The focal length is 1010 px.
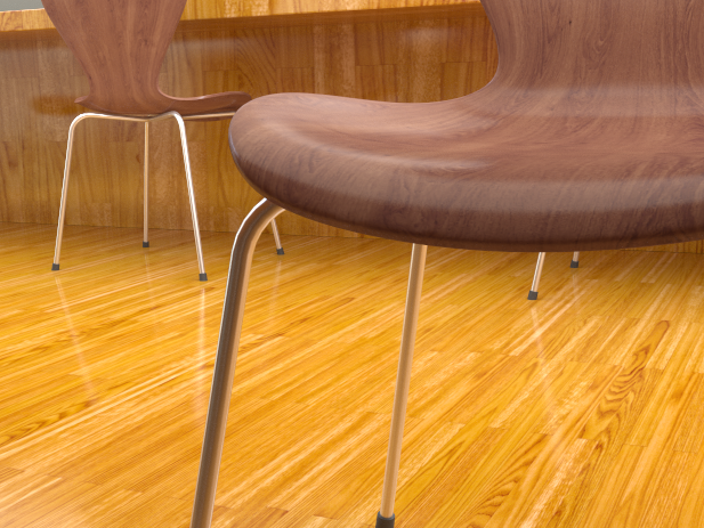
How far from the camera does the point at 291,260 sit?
7.93ft

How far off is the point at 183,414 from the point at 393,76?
5.08 feet

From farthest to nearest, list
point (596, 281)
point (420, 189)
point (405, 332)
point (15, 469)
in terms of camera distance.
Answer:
point (596, 281) > point (15, 469) > point (405, 332) > point (420, 189)

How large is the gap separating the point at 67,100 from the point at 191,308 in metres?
1.42

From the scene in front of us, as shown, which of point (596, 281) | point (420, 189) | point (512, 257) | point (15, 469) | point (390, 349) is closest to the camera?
point (420, 189)

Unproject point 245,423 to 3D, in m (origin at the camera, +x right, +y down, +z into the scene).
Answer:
(-0.13, 0.20, 1.24)

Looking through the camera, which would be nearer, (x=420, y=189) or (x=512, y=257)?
(x=420, y=189)

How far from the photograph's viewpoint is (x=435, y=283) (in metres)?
2.11

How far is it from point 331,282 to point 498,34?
1.40 metres

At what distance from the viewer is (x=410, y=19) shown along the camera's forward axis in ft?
8.37

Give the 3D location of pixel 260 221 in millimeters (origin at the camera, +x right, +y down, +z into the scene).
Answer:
(-50, -23, 550)

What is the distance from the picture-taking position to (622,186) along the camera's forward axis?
0.46 meters

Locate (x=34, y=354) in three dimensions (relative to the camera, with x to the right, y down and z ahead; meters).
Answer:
(-0.51, 0.14, 1.59)

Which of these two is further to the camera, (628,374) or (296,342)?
(296,342)

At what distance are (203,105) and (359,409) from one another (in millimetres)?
1145

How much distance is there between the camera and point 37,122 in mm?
3138

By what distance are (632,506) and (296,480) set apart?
34 centimetres

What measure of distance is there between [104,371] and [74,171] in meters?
1.75

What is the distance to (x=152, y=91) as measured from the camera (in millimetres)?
2200

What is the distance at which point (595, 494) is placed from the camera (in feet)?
3.31

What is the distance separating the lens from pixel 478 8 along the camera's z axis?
222 centimetres

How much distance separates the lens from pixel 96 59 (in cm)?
223
